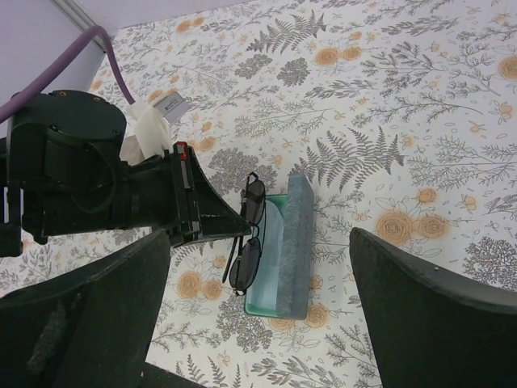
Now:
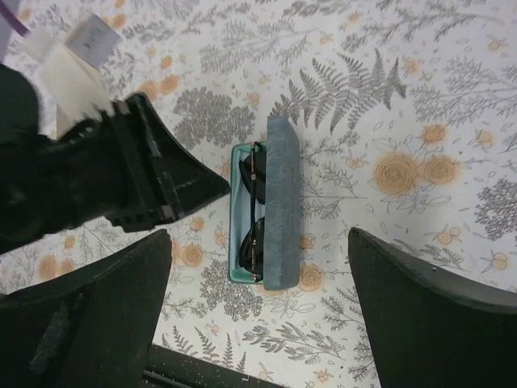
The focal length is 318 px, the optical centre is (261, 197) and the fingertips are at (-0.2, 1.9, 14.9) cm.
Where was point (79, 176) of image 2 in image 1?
[139, 192]
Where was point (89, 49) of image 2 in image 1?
[166, 111]
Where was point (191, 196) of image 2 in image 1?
[215, 227]
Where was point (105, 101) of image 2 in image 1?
[169, 144]
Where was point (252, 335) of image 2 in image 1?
[260, 366]
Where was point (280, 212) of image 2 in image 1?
[294, 250]
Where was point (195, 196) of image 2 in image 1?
[218, 228]
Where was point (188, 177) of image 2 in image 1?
[214, 212]
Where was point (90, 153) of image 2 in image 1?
[150, 176]
